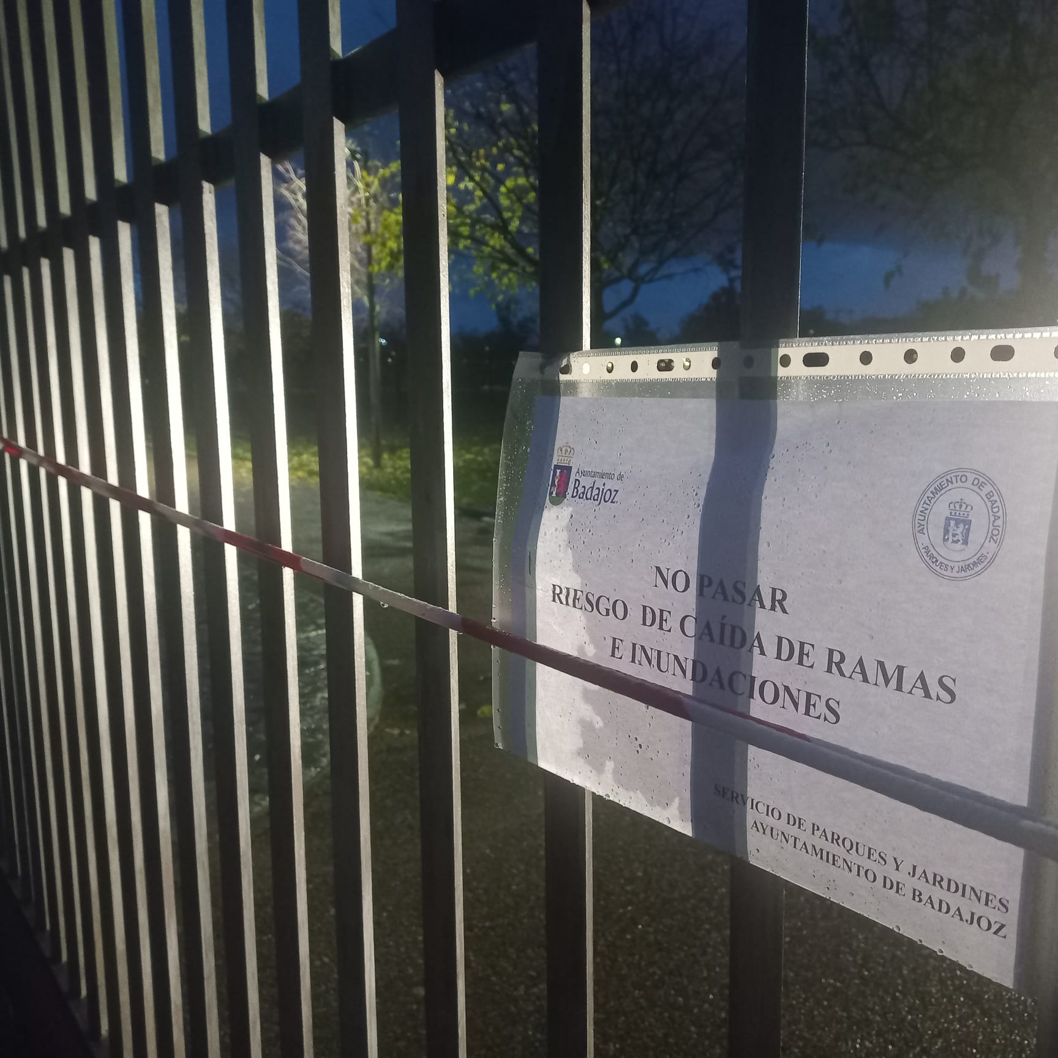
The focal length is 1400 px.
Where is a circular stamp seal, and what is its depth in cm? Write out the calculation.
Location: (960, 524)
Edge pixels: (950, 580), (967, 470)
Apparent size = √((967 - 950)² + (580 - 470)²) = 111 px
True size ≈ 4.1 cm
Distance = focal length · true size / apparent size = 1400 · 4.1 / 111 = 51.7 cm
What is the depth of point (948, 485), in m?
0.516
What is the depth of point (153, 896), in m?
0.587
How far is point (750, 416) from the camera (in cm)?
52.1
